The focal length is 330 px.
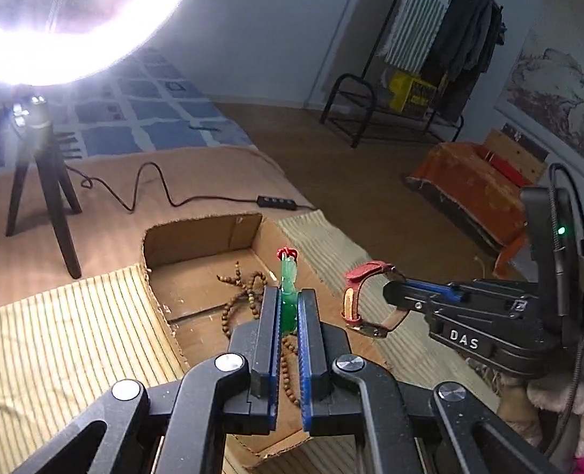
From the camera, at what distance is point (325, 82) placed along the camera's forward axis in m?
2.09

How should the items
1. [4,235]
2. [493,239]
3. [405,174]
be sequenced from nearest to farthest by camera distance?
1. [4,235]
2. [493,239]
3. [405,174]

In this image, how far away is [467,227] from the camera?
1.54 metres

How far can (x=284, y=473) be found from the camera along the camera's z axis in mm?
246

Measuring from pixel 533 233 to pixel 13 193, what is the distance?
0.48 meters

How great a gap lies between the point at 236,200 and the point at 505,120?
3116 millimetres

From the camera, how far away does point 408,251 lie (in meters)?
1.23

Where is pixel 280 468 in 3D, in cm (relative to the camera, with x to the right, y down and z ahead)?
(-1.0, 21.3, 24.8)

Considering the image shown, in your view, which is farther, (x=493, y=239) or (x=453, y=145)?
(x=453, y=145)

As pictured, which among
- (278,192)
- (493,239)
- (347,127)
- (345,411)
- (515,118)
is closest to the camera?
(345,411)

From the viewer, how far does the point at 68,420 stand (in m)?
0.21

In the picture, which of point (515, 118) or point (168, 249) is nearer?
point (168, 249)

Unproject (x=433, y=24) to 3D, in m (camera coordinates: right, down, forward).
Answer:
(0.915, -1.335, 1.651)

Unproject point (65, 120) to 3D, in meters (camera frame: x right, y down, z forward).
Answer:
(-0.499, -0.248, 0.567)

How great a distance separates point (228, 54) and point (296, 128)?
1.893 ft

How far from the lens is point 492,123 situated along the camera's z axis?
2654 millimetres

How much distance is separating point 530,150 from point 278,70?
159.8 centimetres

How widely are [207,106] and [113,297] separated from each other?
0.68 meters

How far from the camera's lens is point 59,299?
11.31 inches

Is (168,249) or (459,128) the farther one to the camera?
(459,128)

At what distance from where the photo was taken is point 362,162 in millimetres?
1740

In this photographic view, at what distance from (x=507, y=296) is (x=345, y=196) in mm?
1209

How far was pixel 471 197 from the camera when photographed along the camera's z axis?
1.46 meters
